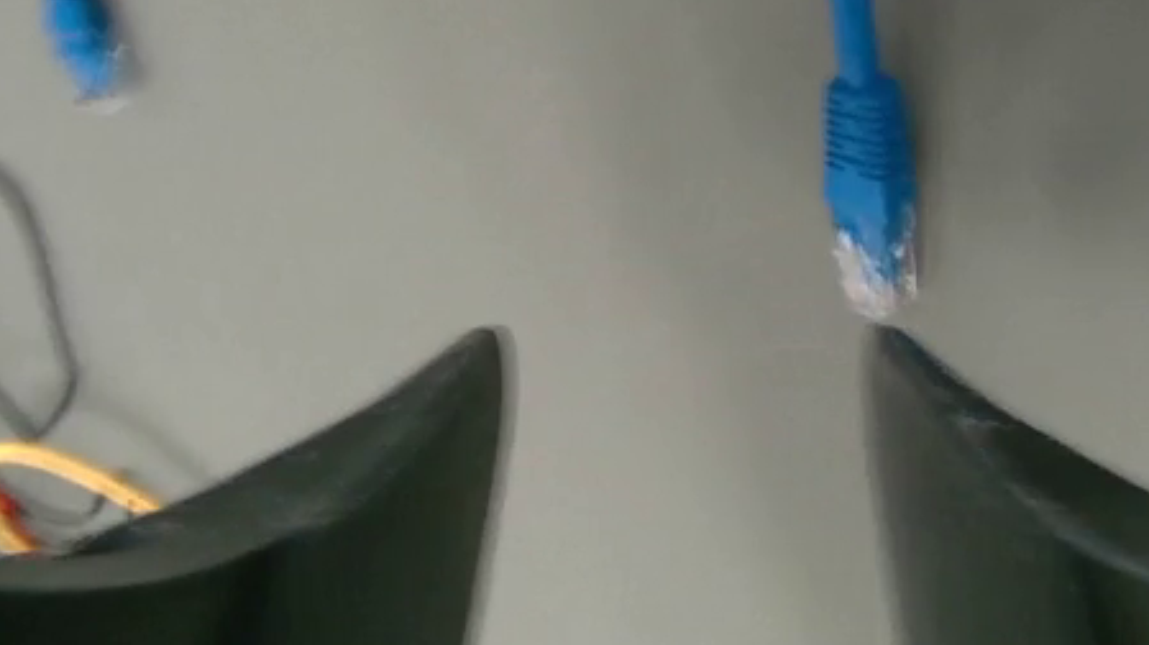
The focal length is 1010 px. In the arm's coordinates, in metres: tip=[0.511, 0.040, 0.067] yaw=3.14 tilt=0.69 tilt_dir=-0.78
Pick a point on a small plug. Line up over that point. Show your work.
Small plug: at (868, 139)
Going straight down, the gripper lands at: (817, 234)
Error right in the picture ≈ 0.013 m
Error up in the picture ≈ 0.025 m
Picture right, in the arm's axes = (cos(yaw), sin(yaw)) = (cos(3.14), sin(3.14)) = (-1.000, 0.002)
Picture up, in the arm's axes = (-sin(yaw), cos(yaw)) = (-0.002, -1.000)
Move = error right · picture right + error up · picture up = 0.013 · (-1.000, 0.002) + 0.025 · (-0.002, -1.000) = (-0.013, -0.025) m
Goal = tip + move = (0.511, 0.040) + (-0.013, -0.025) = (0.498, 0.015) m
Distance to move = √((-0.013)² + (-0.025)²) = 0.028 m
Lined up already (within 0.02 m)? 0.028 ≥ 0.02, so no
